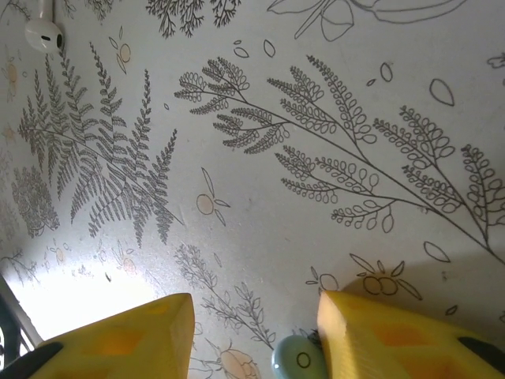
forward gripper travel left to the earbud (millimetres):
98
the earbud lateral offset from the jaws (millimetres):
left by 103
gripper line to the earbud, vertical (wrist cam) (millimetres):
up by 77
